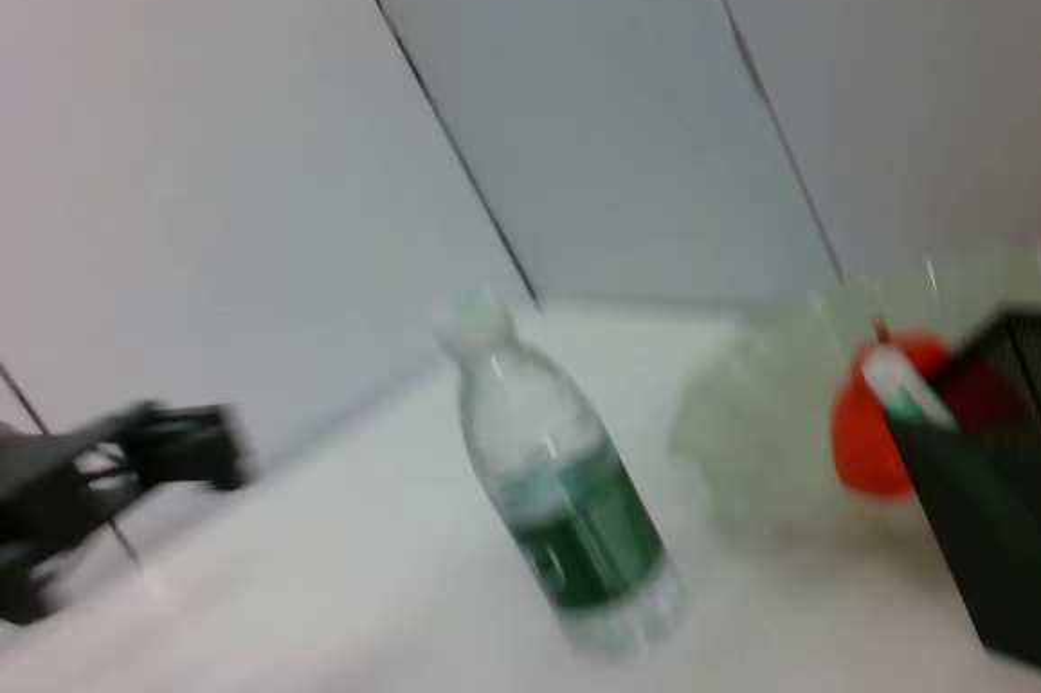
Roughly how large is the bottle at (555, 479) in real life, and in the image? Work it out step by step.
Real size: about 17.3 cm
Endpoints: (463, 312), (647, 644)
Apparent size = sqrt((647 - 463)^2 + (644 - 312)^2) = 380 px
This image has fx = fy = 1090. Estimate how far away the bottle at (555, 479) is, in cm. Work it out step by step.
Depth = focal length * real size / apparent size = 1090 * 17.3 / 380 = 49.6 cm
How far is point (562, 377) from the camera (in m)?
0.475
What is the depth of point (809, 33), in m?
0.594
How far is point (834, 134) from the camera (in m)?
0.622
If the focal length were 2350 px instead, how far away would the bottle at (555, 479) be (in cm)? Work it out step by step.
Depth = focal length * real size / apparent size = 2350 * 17.3 / 380 = 107.0 cm
